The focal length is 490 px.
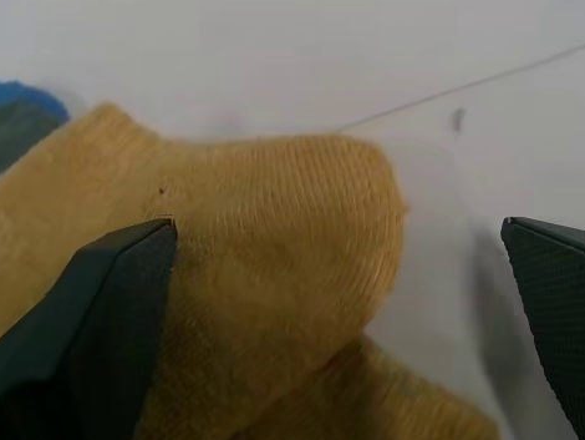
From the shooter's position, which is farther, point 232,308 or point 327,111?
point 327,111

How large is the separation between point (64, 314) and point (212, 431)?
3.5 centimetres

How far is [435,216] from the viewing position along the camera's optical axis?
0.118 metres

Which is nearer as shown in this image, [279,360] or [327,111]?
[279,360]

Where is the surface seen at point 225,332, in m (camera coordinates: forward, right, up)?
(0.091, -0.012, -0.021)

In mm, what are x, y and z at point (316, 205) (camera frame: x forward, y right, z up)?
(100, 5, 3)

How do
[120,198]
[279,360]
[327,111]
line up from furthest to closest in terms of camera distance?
[327,111] → [120,198] → [279,360]

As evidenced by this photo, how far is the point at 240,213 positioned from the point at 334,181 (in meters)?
0.021

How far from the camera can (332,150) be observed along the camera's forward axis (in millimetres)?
106

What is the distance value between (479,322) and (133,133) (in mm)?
96

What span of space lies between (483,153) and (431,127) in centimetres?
1.8

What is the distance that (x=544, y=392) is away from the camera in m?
0.089

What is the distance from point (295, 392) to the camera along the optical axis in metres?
0.090

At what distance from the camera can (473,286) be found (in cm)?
10.4

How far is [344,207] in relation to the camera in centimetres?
9.8

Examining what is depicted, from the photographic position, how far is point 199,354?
90mm

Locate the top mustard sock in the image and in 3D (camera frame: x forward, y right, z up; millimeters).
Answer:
(259, 234), at (102, -7, -3)

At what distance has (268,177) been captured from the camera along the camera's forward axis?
10.8 cm
